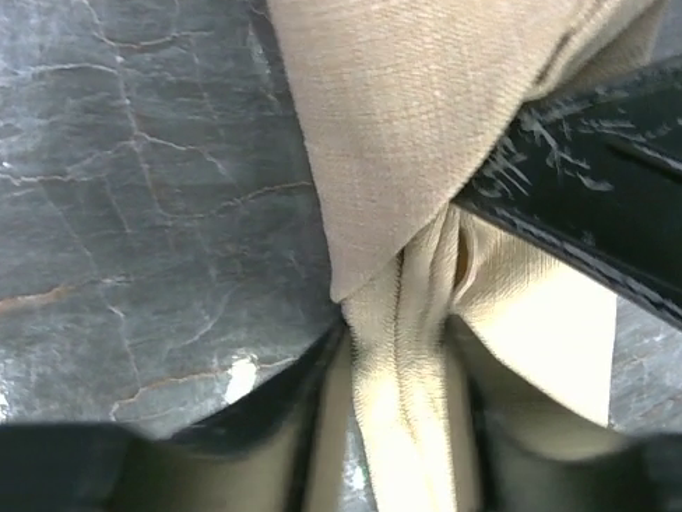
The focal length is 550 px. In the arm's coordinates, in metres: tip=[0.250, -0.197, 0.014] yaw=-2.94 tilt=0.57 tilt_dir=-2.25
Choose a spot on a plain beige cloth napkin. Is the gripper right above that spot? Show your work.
Plain beige cloth napkin: at (419, 28)
Spot straight below the gripper: (395, 329)
Error right in the image ≈ 0.000 m
Error up in the image ≈ 0.078 m
Image right, in the arm's axes = (cos(yaw), sin(yaw)) = (cos(-2.94), sin(-2.94)) = (-0.980, -0.200)
Image up, in the arm's axes = (-sin(yaw), cos(yaw)) = (0.200, -0.980)
Move = error right * image right + error up * image up = 0.000 * (-0.980, -0.200) + 0.078 * (0.200, -0.980) = (0.016, -0.076) m
Target = tip + move = (0.250, -0.197) + (0.016, -0.076) = (0.266, -0.273) m
Distance to move = sqrt(0.016^2 + (-0.076)^2) = 0.078 m
Lined up (within 0.02 m)? 0.078 >= 0.02, so no
